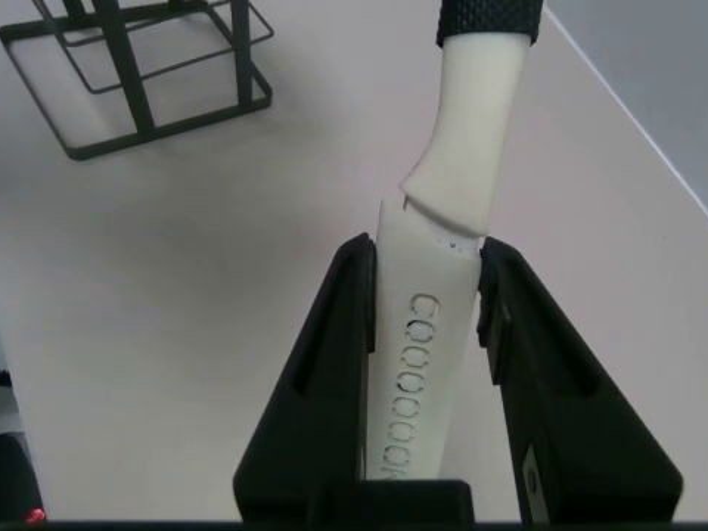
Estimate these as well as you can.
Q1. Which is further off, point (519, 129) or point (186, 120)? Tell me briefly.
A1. Point (519, 129), by depth.

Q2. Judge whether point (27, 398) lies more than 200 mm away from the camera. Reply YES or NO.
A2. YES

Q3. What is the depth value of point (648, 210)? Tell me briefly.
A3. I'd estimate 420 mm.

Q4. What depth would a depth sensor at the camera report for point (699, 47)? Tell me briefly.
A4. Point (699, 47) sits about 406 mm away.

